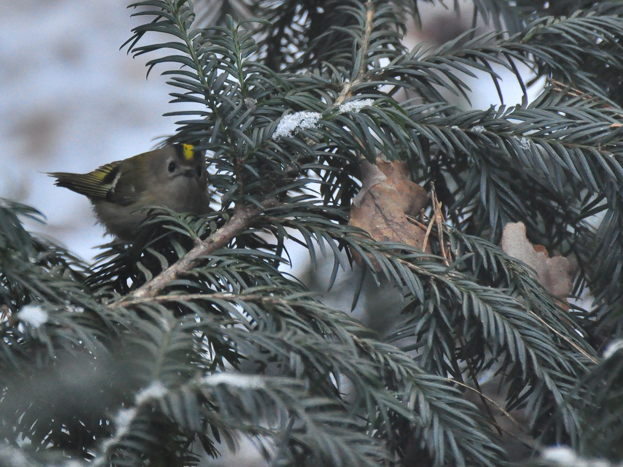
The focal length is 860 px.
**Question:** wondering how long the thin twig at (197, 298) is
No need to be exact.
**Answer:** Around 86 mm

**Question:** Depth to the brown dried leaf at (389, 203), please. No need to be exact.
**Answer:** Around 508 mm

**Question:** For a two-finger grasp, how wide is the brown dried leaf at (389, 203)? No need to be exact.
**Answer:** Around 47 mm

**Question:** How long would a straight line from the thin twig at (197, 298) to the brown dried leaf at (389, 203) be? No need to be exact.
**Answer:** Around 151 mm

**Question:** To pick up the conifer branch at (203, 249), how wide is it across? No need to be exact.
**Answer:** Around 7 mm

